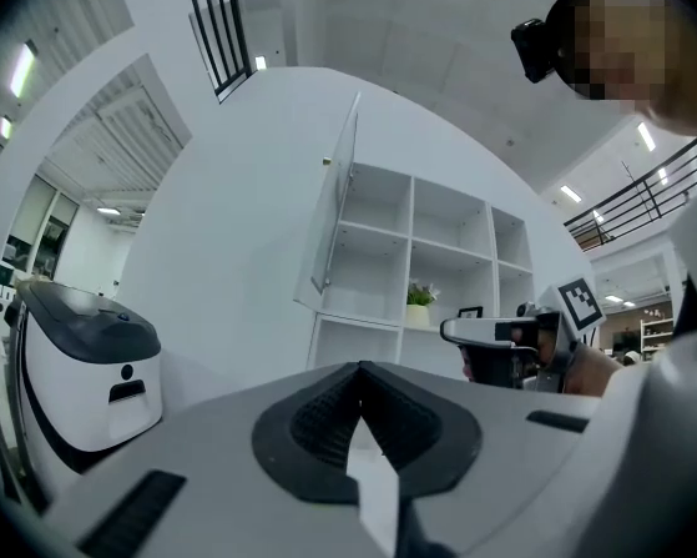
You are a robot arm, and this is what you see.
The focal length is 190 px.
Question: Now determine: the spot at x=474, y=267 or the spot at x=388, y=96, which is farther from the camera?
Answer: the spot at x=388, y=96

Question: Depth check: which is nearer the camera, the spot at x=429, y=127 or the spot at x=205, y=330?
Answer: the spot at x=205, y=330

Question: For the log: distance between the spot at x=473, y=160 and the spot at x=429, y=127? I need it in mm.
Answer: about 455 mm

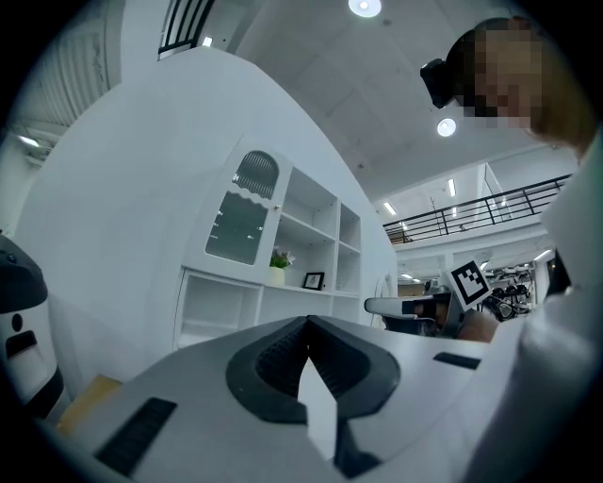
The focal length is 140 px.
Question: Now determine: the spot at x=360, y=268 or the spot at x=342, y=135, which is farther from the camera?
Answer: the spot at x=342, y=135

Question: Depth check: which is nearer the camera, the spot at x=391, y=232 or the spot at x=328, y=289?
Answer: the spot at x=328, y=289

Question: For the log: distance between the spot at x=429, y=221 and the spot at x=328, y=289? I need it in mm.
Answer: about 5262 mm

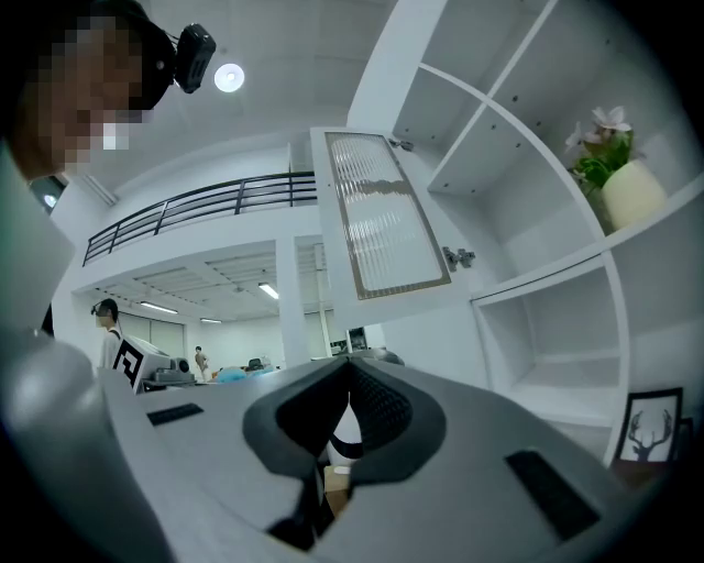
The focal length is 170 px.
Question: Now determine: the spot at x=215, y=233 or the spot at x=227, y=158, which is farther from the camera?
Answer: the spot at x=227, y=158

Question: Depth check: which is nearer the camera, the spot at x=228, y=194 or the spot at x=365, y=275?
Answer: the spot at x=365, y=275

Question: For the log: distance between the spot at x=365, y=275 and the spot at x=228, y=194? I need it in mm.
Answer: about 2947 mm

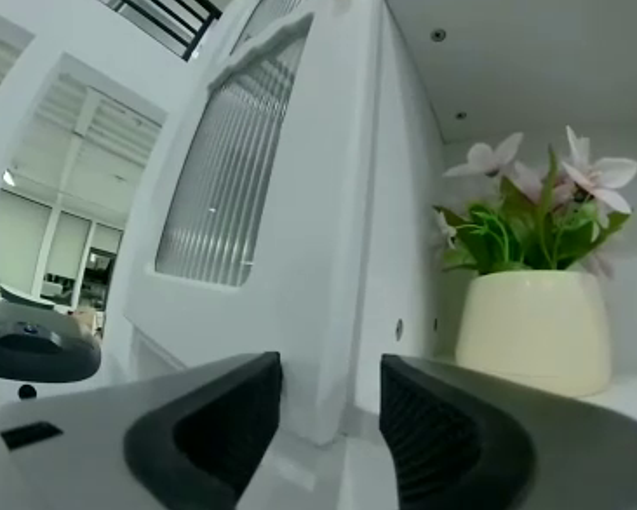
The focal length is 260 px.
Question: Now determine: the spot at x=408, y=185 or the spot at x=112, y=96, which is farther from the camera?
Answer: the spot at x=112, y=96

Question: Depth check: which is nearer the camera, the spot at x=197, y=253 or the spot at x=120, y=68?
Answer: the spot at x=197, y=253

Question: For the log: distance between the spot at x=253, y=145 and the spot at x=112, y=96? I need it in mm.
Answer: about 1989 mm

